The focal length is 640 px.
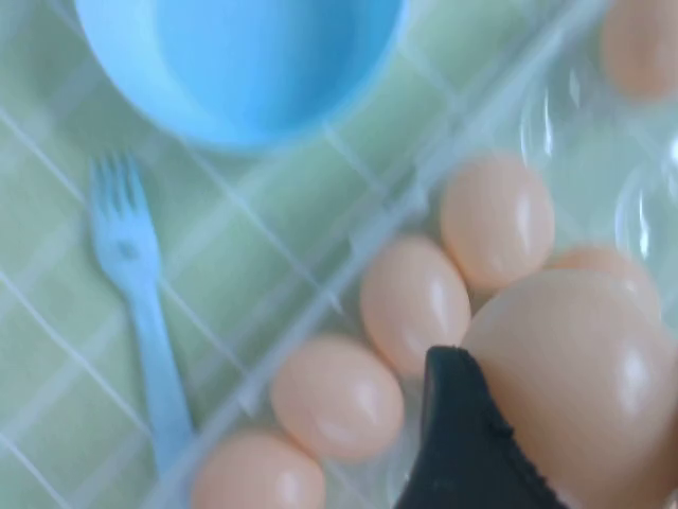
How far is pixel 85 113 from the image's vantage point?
29.6 cm

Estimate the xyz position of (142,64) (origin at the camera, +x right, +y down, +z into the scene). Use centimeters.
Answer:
(-8.1, -8.0, 26.5)

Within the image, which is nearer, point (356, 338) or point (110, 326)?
point (356, 338)

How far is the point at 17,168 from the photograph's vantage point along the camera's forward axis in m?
0.297

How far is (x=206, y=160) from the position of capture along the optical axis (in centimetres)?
29.4

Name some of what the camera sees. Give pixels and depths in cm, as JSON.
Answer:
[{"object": "held egg", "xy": [577, 382], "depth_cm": 10.4}]

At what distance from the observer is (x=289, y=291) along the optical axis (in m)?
0.291

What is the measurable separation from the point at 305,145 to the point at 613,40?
0.135m

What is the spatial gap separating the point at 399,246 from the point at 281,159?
0.077m

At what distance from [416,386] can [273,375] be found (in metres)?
0.064

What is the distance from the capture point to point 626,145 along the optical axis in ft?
0.923

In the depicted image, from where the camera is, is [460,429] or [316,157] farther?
[316,157]

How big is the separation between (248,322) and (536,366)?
0.656 ft

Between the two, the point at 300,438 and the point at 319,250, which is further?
the point at 319,250

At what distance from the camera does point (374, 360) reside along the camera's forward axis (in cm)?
24.6

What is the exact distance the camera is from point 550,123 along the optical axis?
0.928 ft

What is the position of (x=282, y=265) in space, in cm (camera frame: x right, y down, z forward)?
(-2.7, 0.2, 29.2)

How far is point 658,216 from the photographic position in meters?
0.281
